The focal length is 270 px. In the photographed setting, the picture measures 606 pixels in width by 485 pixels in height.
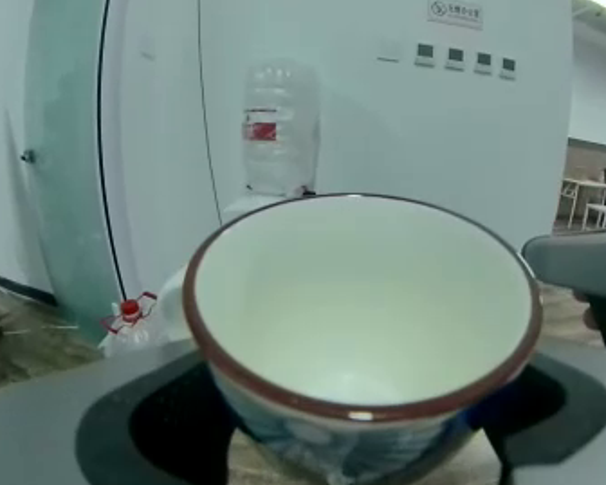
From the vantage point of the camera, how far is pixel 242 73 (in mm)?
973

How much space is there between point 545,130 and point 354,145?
0.96 m

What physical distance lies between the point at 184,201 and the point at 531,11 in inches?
72.96

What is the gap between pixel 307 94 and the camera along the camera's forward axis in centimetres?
80.9

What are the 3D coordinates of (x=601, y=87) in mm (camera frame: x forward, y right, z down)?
(2150, 4460, -2205)

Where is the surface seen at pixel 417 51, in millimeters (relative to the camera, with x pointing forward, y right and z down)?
(868, 447, -778)

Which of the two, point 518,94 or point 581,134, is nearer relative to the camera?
point 518,94

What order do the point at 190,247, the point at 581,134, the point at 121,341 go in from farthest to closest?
the point at 581,134 → the point at 190,247 → the point at 121,341

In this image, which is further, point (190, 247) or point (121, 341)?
point (190, 247)

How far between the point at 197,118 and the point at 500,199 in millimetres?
1413

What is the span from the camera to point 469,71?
866 mm

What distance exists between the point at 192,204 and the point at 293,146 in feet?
1.90

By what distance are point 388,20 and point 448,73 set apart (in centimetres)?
33.8

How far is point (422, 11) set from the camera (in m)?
0.80

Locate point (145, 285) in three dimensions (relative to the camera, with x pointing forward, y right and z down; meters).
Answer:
(1.158, -0.687, 0.201)

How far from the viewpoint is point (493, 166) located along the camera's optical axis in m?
1.01

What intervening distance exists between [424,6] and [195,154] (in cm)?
116.2

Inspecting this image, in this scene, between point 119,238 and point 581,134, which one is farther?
point 581,134

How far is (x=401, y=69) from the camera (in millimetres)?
907

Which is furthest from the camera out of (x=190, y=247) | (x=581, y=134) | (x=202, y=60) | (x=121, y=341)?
(x=581, y=134)

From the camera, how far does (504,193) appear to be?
1046 millimetres

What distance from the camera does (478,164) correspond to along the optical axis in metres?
1.01

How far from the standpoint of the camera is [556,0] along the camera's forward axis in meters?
0.64
